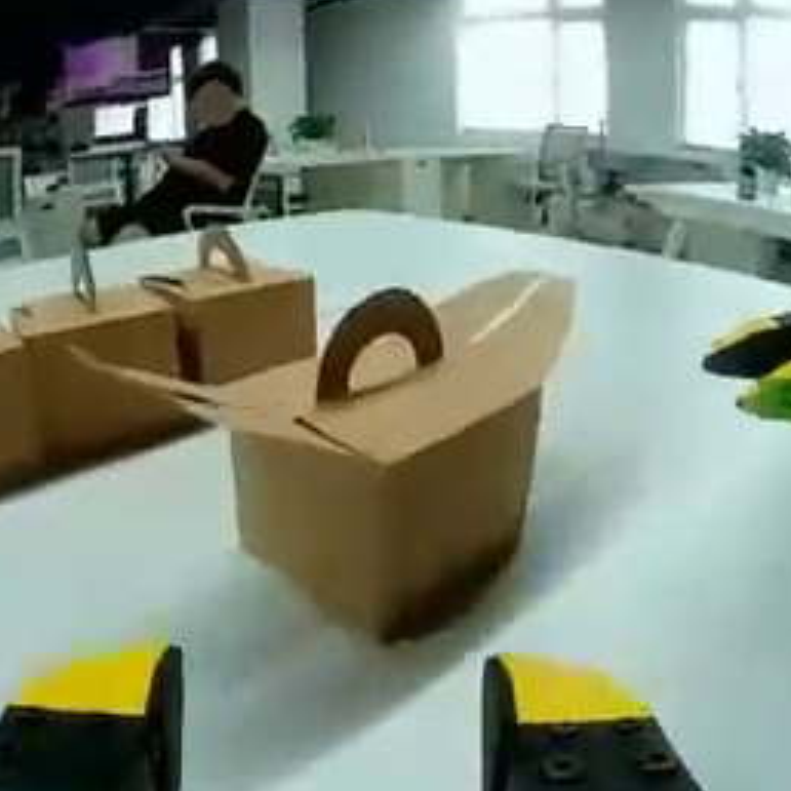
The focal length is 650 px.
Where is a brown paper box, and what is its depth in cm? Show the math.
Position in the image: (244, 309)
Edge pixels: (181, 327), (303, 274)
Size in pixels = √((303 - 181)² + (327 - 274)²) = 133 px
Physical size ≈ 9.3 cm
Depth = focal length · physical size / size in pixels = 650 · 9.3 / 133 = 45.5 cm
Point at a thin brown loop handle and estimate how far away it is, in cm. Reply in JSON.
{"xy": [395, 309], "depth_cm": 26.2}
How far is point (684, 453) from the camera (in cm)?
35.5
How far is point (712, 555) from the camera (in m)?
0.263
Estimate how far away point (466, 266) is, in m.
0.841
